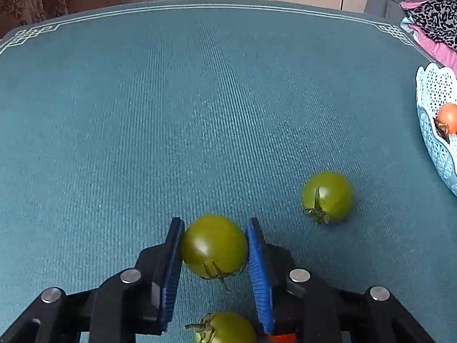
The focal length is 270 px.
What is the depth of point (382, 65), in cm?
31.2
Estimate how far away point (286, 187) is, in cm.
18.6
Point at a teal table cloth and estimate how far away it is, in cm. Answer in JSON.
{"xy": [129, 114], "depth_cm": 21.0}
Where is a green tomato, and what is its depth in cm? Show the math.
Location: (213, 245)
Endpoints: (215, 214), (215, 279)
Size in pixels = 279 - 214 = 65 px
True size ≈ 2.8 cm
Depth = focal length × true size / size in pixels = 270 × 2.8 / 65 = 11.6 cm
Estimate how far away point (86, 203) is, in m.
0.163
